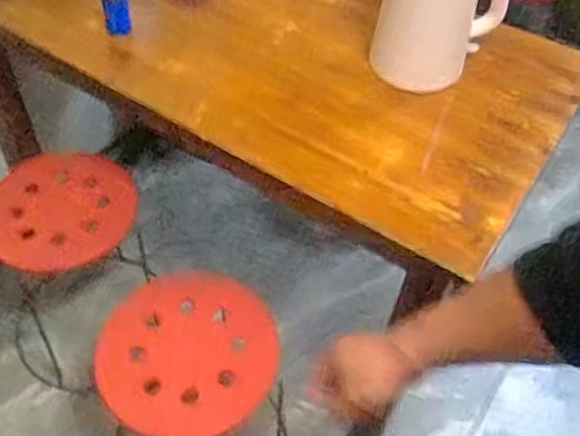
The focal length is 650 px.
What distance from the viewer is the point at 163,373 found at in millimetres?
1040

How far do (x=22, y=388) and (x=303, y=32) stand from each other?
0.962 m

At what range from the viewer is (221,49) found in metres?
1.017

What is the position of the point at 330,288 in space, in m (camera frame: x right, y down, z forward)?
(0.098, 0.167, 1.599)

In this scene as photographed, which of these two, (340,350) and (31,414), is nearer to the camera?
(340,350)

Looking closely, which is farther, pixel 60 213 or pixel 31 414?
pixel 31 414

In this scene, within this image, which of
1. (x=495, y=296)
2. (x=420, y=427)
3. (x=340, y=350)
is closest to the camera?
(x=495, y=296)

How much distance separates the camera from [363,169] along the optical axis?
917 millimetres

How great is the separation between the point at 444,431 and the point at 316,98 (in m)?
0.774

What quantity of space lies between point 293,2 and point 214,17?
149 mm

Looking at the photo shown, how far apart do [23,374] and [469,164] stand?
1.045 metres

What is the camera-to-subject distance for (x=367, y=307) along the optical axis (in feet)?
5.207

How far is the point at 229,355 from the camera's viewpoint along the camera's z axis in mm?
1083

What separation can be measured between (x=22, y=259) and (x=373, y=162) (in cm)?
66.3

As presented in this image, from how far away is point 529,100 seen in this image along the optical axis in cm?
99.6

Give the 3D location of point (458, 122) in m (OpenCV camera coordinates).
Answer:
(0.253, -0.145, 0.980)

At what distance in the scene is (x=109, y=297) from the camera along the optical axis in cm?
157.3

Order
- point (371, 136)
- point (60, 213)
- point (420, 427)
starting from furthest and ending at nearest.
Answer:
point (420, 427), point (60, 213), point (371, 136)

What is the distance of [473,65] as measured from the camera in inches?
40.71

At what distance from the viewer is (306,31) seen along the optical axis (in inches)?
42.18

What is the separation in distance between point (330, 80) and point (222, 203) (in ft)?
2.169

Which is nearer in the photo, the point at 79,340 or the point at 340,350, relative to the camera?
the point at 340,350

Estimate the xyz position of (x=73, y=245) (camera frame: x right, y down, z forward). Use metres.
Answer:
(-0.401, 0.049, 1.199)
